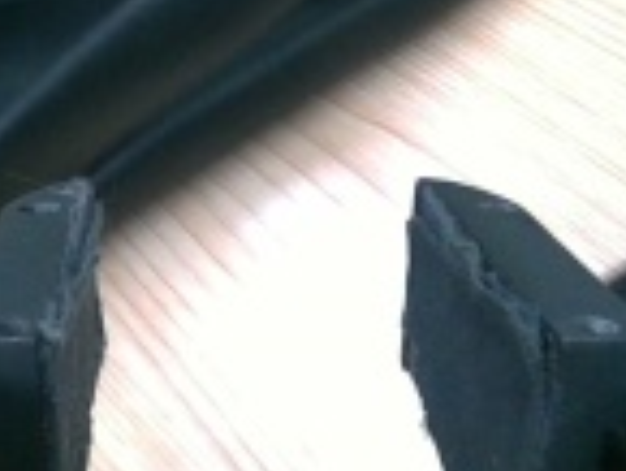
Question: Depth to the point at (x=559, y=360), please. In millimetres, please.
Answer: ~75 millimetres

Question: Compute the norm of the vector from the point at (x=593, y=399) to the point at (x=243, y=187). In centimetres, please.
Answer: ~15.3 centimetres

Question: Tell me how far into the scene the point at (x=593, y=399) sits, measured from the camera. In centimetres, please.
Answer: ~7.6 centimetres

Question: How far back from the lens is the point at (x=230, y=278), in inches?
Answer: ~8.3 inches

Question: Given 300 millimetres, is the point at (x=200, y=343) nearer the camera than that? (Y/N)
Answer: Y

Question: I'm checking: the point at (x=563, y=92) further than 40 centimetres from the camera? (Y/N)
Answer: N

